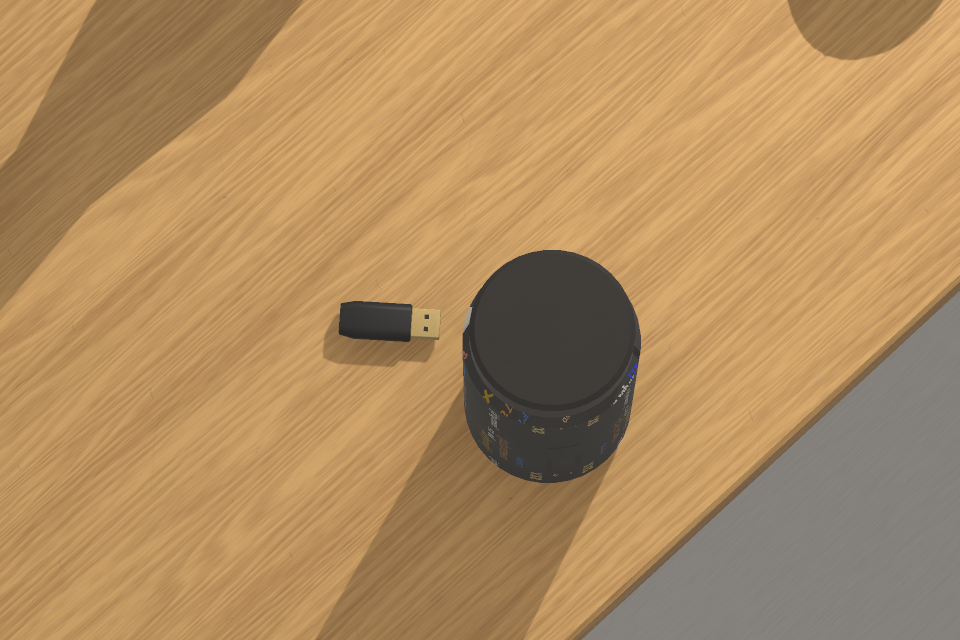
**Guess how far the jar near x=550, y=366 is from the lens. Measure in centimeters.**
146

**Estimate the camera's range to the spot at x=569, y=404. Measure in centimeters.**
146

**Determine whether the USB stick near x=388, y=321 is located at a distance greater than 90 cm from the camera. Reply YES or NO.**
YES

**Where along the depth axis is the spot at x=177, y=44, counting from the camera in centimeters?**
163

